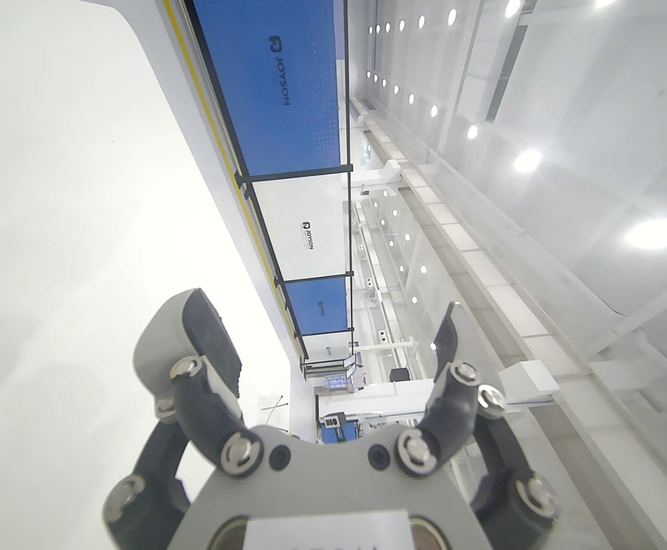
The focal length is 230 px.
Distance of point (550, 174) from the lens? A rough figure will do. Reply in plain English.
Looks like 302 cm.
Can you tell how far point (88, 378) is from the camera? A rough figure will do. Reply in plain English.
Estimated at 19 cm.
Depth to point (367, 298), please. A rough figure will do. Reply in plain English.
Roughly 564 cm.
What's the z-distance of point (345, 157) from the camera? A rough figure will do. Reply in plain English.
Its depth is about 184 cm.
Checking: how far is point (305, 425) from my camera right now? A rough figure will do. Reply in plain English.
296 cm from the camera.
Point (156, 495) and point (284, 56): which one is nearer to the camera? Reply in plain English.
point (156, 495)
